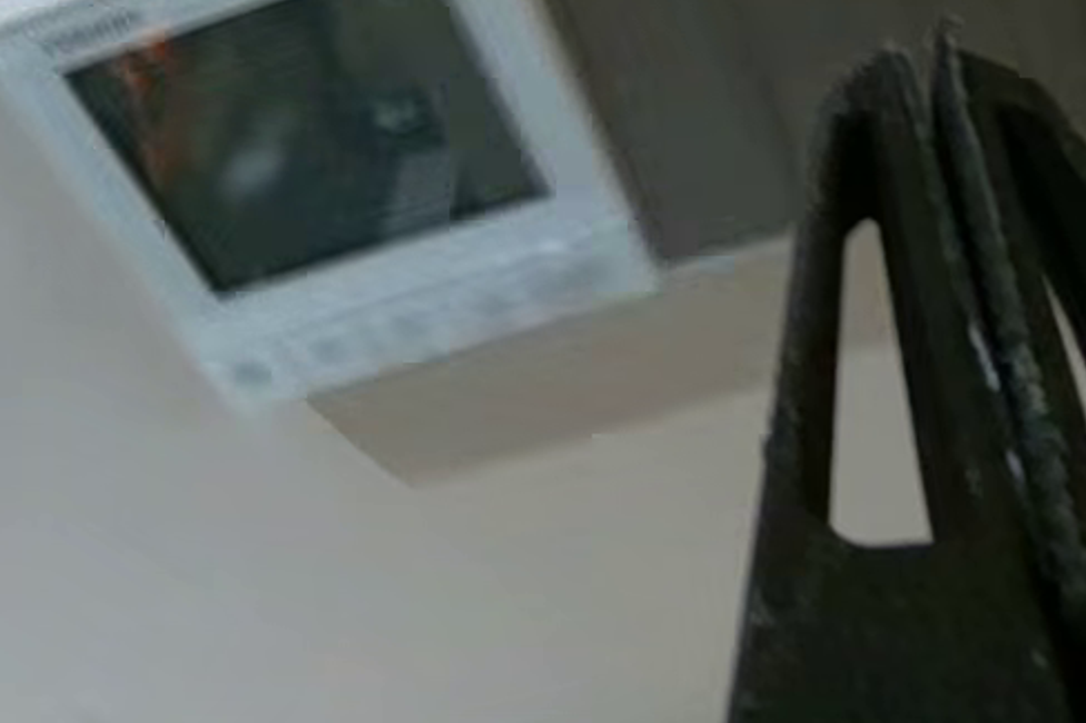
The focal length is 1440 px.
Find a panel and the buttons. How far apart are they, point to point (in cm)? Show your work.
Panel: pixel (314, 125), depth ≈ 23.7 cm
Buttons: pixel (412, 328), depth ≈ 25.9 cm
Gap across the image ≈ 3.7 cm
Depth gap = 25.9 - 23.7 = 2.2 cm
Distance = √(gap across the image² + depth gap²) = √(3.7² + 2.2²) = 4.3 cm
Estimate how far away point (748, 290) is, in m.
0.28
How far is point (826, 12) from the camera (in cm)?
23.6
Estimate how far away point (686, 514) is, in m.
0.31
